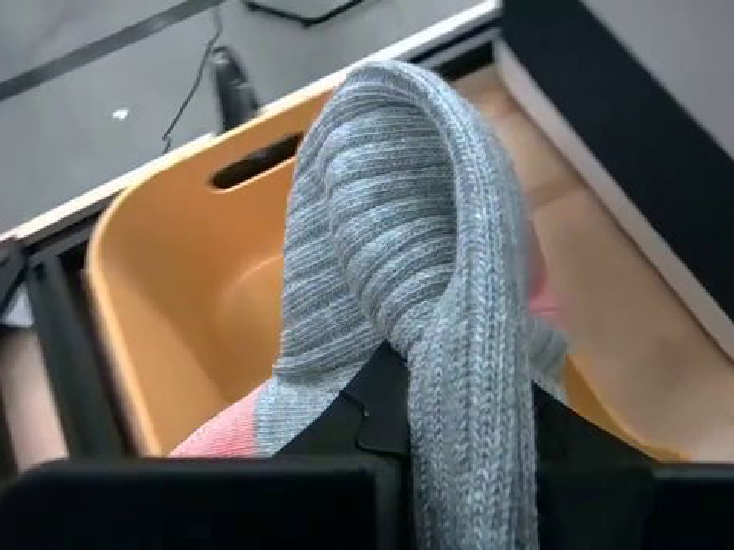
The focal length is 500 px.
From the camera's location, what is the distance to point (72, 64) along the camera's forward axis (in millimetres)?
1461

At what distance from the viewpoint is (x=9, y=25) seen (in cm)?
154.3

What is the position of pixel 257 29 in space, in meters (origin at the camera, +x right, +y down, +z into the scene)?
(-0.314, -0.707, 1.440)

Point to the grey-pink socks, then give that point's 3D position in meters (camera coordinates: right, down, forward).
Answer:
(405, 291), at (0.008, 0.003, 0.098)

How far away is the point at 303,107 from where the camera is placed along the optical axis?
7.84 inches

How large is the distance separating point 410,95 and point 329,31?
147.0cm

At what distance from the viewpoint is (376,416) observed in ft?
0.225

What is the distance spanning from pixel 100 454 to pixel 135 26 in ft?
5.330

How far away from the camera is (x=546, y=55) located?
9.32 inches

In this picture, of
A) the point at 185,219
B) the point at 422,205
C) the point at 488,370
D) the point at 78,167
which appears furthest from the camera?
the point at 78,167

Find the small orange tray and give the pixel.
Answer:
(184,291)

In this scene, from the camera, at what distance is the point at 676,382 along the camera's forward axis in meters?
0.224

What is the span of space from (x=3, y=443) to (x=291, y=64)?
1312 mm

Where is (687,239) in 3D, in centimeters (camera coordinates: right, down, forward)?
(13.9, -1.6, 20.8)

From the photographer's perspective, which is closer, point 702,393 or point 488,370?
point 488,370

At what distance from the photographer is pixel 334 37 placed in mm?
1400

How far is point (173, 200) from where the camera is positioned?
204 mm

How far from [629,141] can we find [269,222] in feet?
0.554

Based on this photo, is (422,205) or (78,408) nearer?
(422,205)
